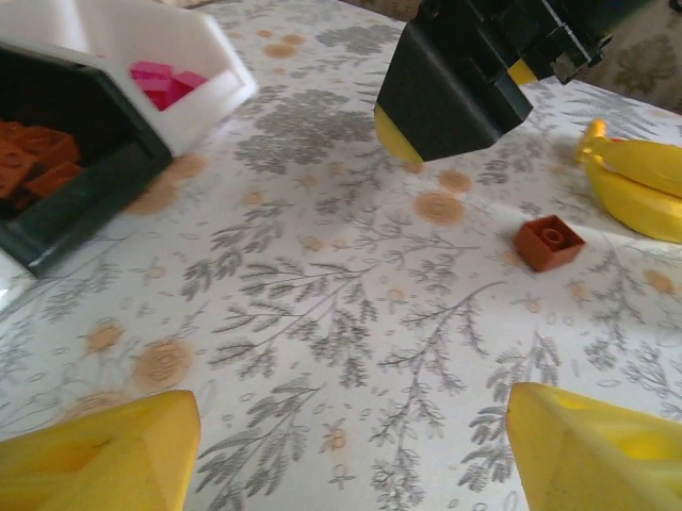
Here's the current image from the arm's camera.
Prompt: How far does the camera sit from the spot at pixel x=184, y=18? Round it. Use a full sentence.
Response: The camera is separated from the spot at pixel x=184, y=18 by 34 centimetres.

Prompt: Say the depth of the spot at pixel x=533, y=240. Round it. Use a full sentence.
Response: As far as I can tell, the spot at pixel x=533, y=240 is 28 centimetres from the camera.

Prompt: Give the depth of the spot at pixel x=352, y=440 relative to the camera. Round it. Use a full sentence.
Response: The distance from the camera to the spot at pixel x=352, y=440 is 20 centimetres.

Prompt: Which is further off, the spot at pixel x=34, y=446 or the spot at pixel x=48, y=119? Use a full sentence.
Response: Comparing how far the spot at pixel x=34, y=446 and the spot at pixel x=48, y=119 are from the camera, the farther is the spot at pixel x=48, y=119.

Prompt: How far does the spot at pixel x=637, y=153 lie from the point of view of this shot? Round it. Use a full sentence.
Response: The scene depth at the spot at pixel x=637, y=153 is 31 centimetres.

